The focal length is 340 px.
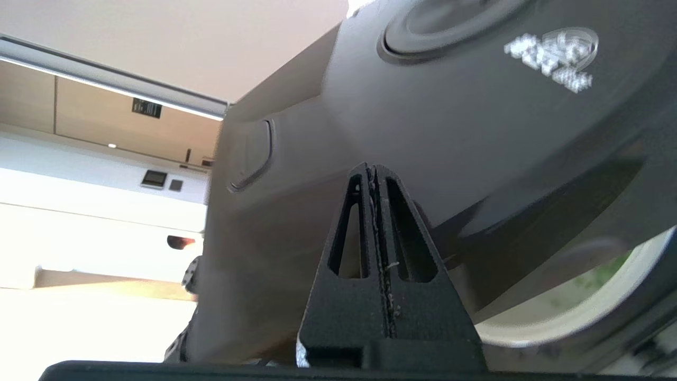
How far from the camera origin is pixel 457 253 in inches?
5.20
